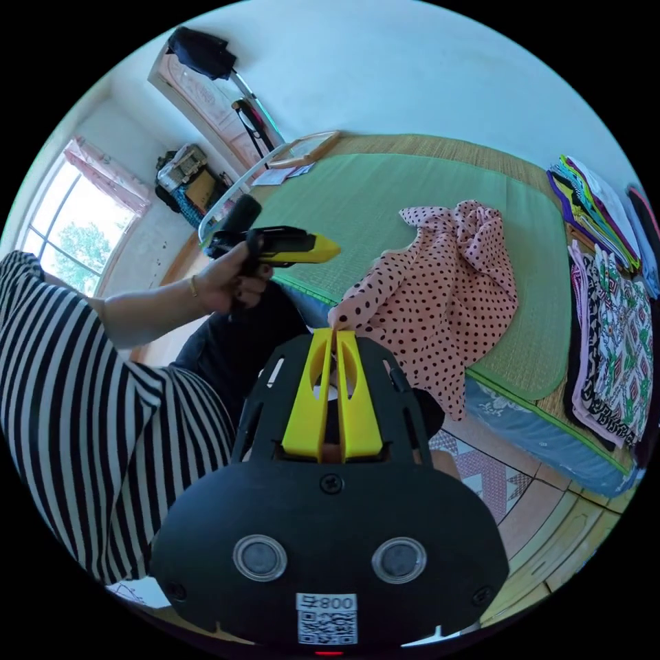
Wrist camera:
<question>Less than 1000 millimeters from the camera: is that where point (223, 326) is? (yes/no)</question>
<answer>yes</answer>
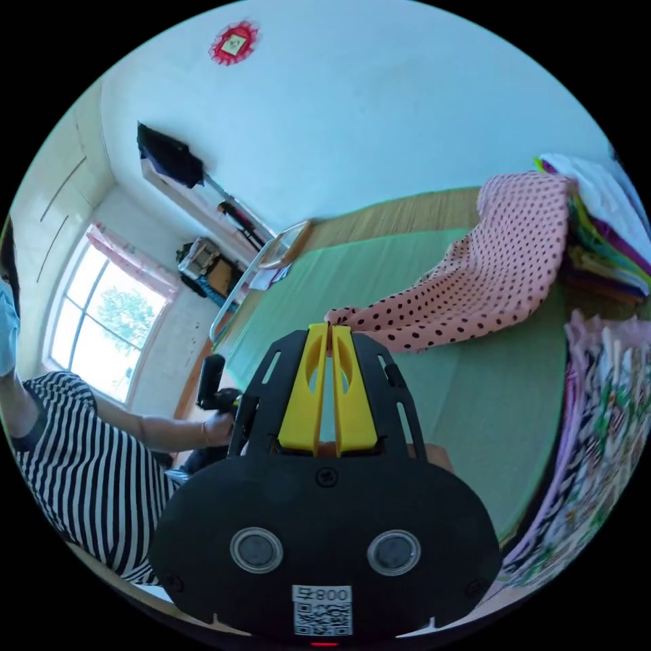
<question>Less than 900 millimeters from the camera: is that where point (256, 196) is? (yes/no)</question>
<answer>no</answer>
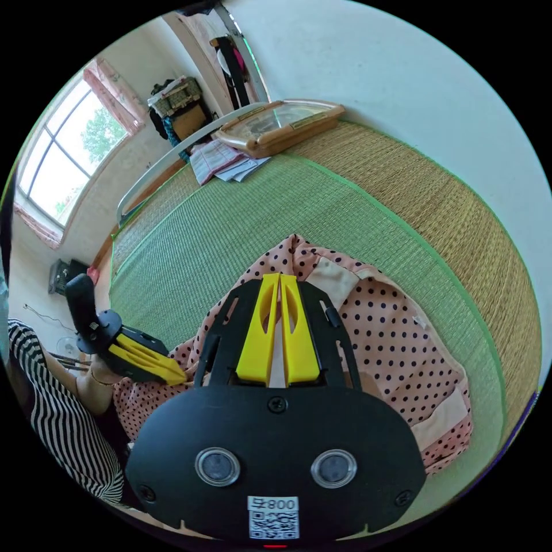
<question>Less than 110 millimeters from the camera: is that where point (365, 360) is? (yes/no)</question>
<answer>no</answer>
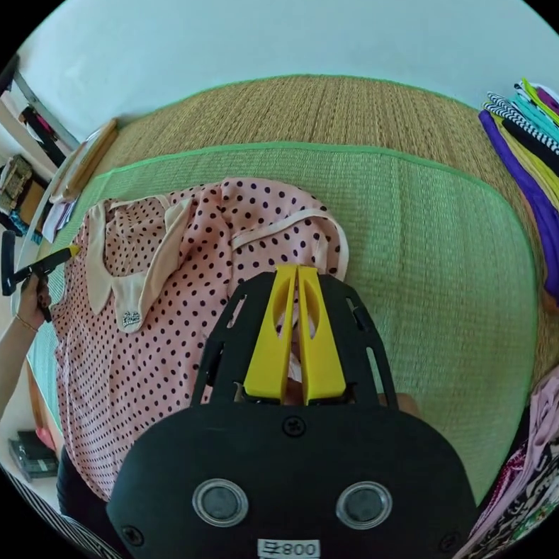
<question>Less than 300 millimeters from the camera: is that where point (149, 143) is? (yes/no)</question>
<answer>no</answer>
